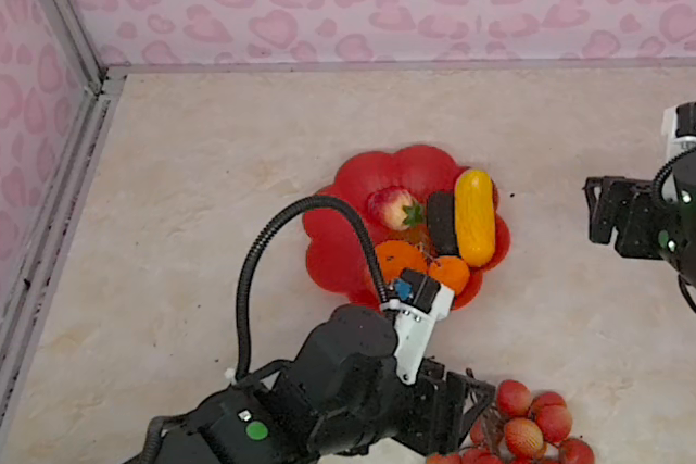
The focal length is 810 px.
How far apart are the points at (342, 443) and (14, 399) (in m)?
0.497
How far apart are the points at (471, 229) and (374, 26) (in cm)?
39.4
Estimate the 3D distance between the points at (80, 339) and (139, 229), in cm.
15.9
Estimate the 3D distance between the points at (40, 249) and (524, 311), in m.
0.644
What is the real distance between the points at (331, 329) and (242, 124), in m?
0.621
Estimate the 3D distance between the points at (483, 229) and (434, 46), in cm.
37.4
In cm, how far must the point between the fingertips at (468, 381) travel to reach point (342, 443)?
17.5
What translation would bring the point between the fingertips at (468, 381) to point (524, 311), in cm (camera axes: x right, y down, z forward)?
7.5, -2.7, 19.0
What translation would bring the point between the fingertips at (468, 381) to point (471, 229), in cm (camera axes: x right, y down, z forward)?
1.1, -12.5, 18.9
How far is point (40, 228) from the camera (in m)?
1.106
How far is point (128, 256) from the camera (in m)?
1.033
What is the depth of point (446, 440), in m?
0.695
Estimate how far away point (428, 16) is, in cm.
120.9
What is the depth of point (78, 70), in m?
1.235
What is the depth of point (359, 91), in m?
1.212
